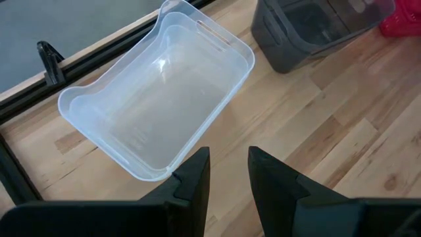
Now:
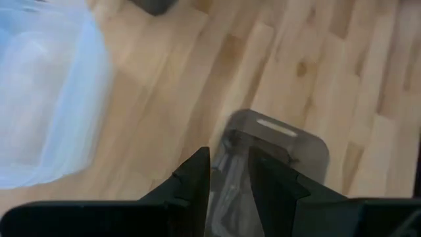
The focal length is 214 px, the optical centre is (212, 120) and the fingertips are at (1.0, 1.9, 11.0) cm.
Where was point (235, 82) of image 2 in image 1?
[321, 164]
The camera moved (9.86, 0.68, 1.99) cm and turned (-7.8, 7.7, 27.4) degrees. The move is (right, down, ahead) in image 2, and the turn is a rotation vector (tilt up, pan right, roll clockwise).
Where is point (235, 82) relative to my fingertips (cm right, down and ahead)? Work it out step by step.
Same point in image 1: (321, 164)
Lens distortion: small
Corrected for the turn = (321, 164) rotated by (7.8, -7.7, -27.4) degrees = (288, 89)
Disparity in x = 288 - 235 = 53 px
Pixels from centre = 288 - 212 = 76 px
Depth = (focal length × move right - pixels from centre × move ahead) / disparity = (214 × 9.86 - 76 × 1.99) / 53 = (2110.04 - 151.24) / 53 = 1958.8 / 53 = 37.0 cm
Right of the camera = (x - centre x) × depth / focal length = (235 - 212) × 37.0 / 214 = 4.0 cm
Down from the camera = (y - centre y) × depth / focal length = (82 - 120) × 37.0 / 214 = -6.6 cm
From the fingertips = (right, down, depth) - fingertips = (4.0, -6.6, 37.0) - (1.0, 1.9, 11.0) = (3.0, -8.5, 26.0) cm
Would closing now pinch that exact spot? no
